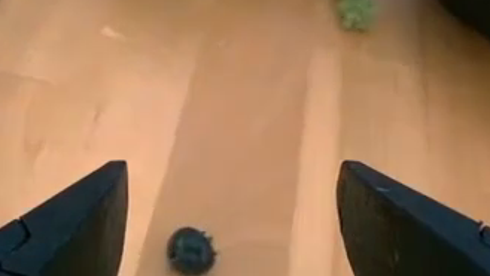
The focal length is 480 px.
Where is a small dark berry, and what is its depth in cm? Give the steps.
Pixel: (188, 252)
Endpoints: (167, 252), (216, 252)
Span in the image = 216 - 167 = 49 px
Real span ~ 1.5 cm
Depth = focal length * real span / span in the image = 480 * 1.5 / 49 = 14.7 cm
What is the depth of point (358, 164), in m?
0.101
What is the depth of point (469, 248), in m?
0.066
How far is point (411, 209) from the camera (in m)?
0.078
